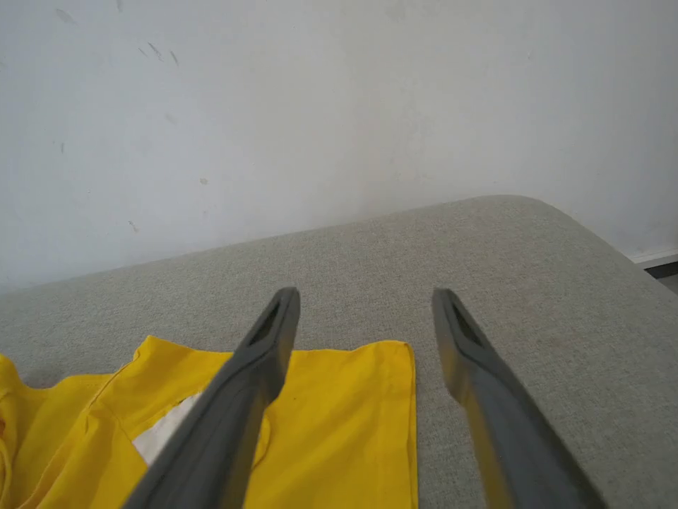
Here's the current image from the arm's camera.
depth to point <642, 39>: 16.3 in
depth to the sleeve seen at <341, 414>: 8.2 in
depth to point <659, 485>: 6.2 in
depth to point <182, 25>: 15.2 in
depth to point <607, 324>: 9.5 in
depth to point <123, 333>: 12.2 in
